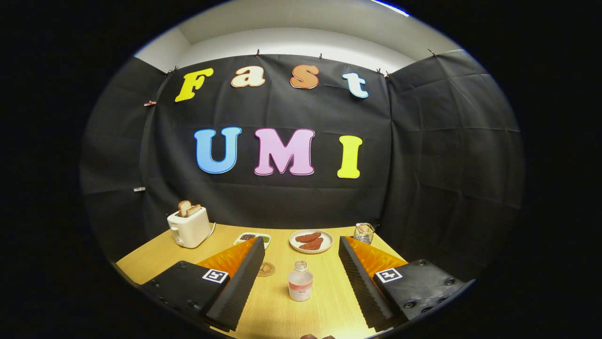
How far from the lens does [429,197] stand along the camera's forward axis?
26.59 inches

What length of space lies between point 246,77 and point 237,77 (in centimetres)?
6.2

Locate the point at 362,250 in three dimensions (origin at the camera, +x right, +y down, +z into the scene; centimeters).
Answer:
(4.8, 7.2, 10.9)

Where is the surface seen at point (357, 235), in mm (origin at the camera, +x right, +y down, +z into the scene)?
(222, 290, 586)

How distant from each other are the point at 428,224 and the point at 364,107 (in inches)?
37.55

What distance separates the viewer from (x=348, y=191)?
0.914 meters

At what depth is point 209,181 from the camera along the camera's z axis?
79.6 centimetres

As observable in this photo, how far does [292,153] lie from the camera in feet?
2.789

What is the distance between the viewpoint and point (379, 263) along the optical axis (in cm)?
8.4

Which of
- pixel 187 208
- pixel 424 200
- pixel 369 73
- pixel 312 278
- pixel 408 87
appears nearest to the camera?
pixel 312 278

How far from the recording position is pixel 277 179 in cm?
84.9

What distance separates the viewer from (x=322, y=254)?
533 mm

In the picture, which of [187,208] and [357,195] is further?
[357,195]

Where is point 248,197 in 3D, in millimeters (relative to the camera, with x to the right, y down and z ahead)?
(-324, 146, 835)

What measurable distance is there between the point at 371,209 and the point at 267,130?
2.858 ft

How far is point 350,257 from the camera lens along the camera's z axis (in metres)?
0.102

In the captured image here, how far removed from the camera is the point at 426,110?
26.72 inches

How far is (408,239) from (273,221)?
34.47 inches

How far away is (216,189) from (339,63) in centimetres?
134.1

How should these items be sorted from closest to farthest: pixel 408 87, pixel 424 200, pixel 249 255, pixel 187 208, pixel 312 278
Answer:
pixel 249 255 → pixel 312 278 → pixel 187 208 → pixel 424 200 → pixel 408 87

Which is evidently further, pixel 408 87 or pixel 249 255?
pixel 408 87

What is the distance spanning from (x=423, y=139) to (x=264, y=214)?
1119 millimetres

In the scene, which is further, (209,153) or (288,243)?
(209,153)
